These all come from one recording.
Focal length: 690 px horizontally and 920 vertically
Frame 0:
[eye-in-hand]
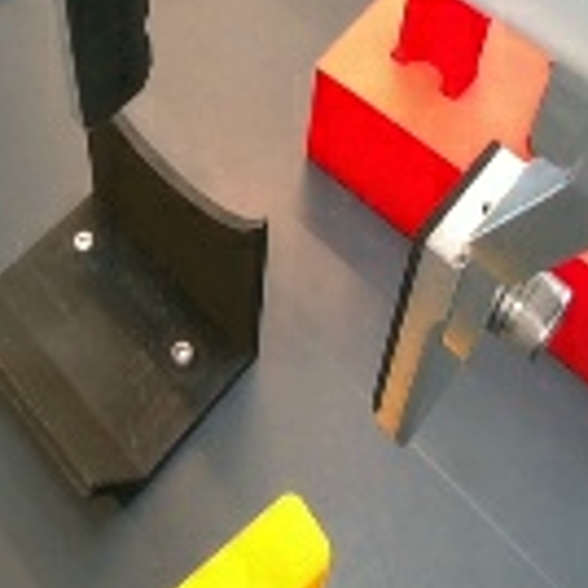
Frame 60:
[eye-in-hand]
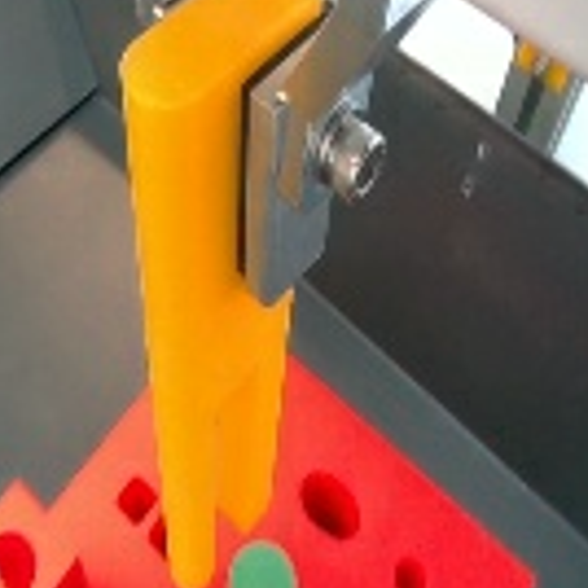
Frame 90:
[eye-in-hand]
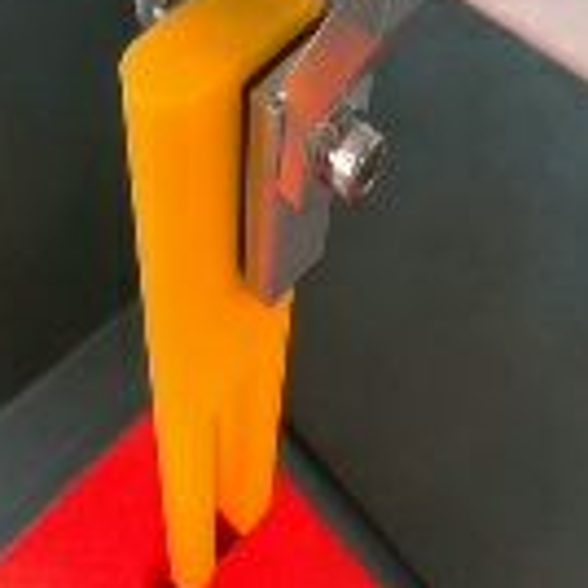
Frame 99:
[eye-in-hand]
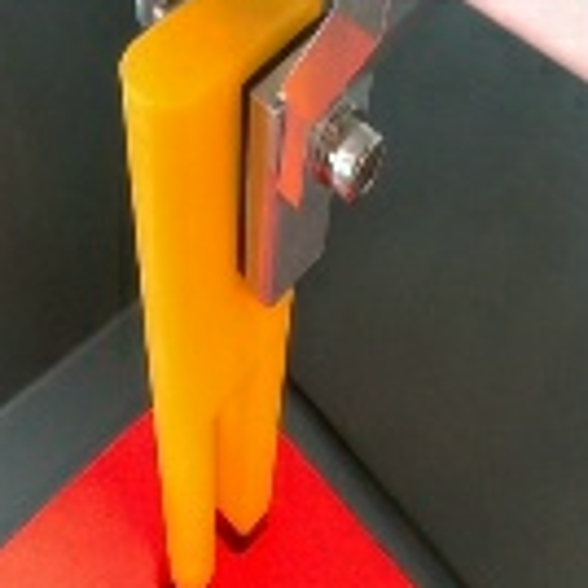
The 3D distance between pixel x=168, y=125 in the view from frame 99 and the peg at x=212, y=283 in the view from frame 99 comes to 36mm.
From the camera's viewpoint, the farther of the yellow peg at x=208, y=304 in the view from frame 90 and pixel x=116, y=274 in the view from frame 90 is pixel x=116, y=274 in the view from frame 90.
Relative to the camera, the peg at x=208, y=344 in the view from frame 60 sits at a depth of 160mm.
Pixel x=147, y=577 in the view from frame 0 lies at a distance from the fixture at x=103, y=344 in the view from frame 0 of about 91mm.
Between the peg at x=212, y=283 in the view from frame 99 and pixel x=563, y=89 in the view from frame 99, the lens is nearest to the peg at x=212, y=283 in the view from frame 99.
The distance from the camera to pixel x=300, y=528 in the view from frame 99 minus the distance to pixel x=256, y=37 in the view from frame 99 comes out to 113mm.
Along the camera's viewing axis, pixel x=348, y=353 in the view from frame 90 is 327mm out.
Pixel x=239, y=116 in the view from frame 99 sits 128mm from the camera.
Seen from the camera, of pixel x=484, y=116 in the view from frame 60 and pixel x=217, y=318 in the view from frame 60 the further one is pixel x=484, y=116 in the view from frame 60.
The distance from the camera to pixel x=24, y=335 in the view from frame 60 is 481mm.
